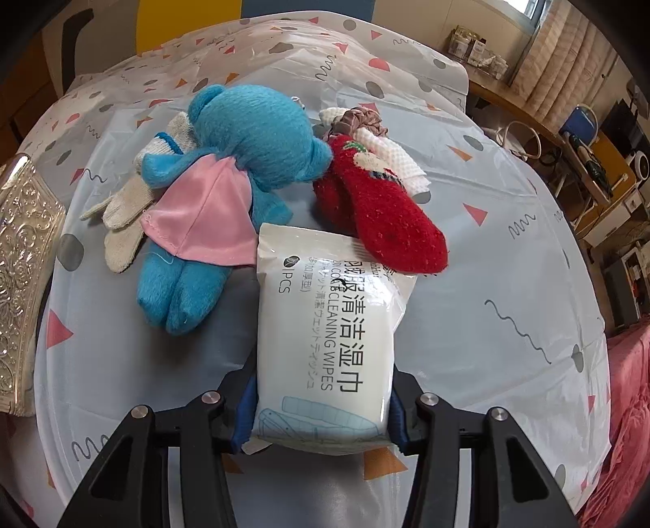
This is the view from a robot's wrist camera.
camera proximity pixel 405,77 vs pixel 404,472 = pixel 404,472
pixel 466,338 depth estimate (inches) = 5.4
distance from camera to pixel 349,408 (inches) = 3.1
